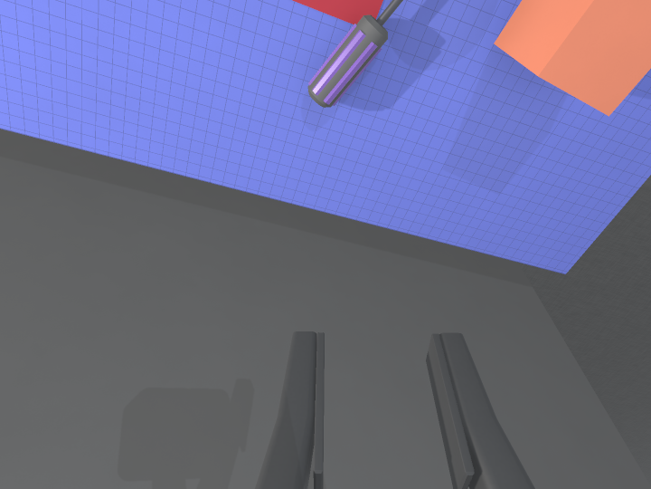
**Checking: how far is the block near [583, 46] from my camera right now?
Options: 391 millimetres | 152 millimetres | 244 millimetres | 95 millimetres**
244 millimetres

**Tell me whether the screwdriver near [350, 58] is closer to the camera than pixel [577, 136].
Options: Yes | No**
Yes

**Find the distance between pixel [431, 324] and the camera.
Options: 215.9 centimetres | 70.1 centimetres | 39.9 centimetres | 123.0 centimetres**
39.9 centimetres

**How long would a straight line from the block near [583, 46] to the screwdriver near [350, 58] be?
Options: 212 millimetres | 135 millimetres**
135 millimetres

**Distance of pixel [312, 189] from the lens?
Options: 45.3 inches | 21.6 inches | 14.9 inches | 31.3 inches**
14.9 inches

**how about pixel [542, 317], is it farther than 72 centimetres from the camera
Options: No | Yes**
No

